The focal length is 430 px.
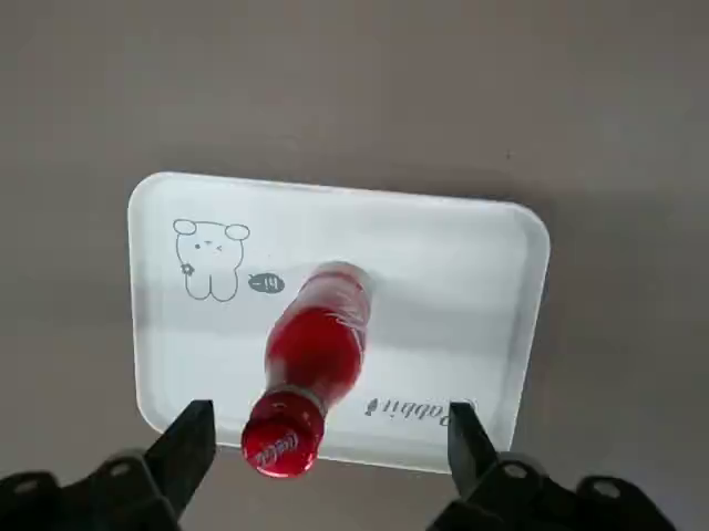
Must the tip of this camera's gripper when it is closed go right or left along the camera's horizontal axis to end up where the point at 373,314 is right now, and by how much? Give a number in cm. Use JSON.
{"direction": "right", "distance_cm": 2.2}

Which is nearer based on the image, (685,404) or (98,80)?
(98,80)

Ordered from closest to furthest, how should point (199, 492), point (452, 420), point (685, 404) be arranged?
point (452, 420) → point (685, 404) → point (199, 492)

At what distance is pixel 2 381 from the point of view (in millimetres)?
376

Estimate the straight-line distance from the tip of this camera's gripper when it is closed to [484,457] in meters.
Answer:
0.064

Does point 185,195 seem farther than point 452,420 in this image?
Yes

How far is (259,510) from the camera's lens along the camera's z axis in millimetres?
388

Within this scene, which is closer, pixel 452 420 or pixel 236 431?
pixel 452 420

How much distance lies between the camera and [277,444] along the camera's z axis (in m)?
0.149

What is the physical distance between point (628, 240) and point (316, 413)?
0.872 feet

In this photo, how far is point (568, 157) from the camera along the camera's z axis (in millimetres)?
295

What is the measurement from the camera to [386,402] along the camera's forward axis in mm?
349

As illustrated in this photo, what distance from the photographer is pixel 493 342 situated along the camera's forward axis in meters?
0.328

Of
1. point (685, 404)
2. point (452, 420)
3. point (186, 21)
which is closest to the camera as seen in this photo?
point (452, 420)

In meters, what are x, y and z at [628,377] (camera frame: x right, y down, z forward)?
(0.211, 0.082, 0.330)

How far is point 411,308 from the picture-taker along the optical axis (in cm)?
32.8

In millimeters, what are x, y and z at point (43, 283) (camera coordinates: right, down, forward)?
(-257, 10, 350)

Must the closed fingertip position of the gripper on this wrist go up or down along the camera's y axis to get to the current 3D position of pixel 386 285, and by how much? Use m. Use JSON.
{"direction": "up", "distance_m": 0.040}

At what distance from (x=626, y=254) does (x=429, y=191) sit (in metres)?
0.150

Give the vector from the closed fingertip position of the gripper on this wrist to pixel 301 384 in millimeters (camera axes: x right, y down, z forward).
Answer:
(-14, -5, 16)

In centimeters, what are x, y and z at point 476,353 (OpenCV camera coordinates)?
(9.3, 6.3, 33.2)

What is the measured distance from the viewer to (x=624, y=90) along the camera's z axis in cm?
28.2

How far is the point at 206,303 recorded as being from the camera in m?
0.341

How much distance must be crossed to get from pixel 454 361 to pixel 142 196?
0.887ft

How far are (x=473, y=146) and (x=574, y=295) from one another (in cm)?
13.4

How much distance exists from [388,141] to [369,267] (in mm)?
92

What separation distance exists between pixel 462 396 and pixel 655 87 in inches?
10.05
